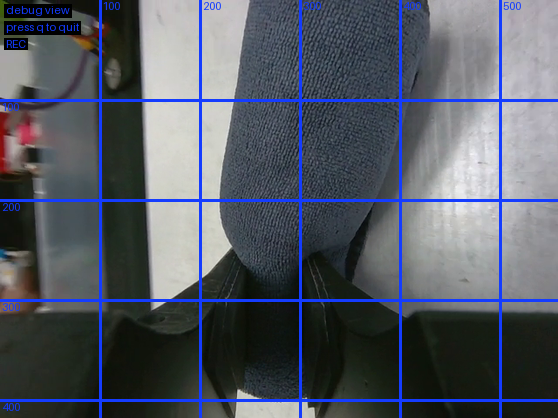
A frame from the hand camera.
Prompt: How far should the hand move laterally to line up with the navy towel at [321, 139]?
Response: right: 0.017 m

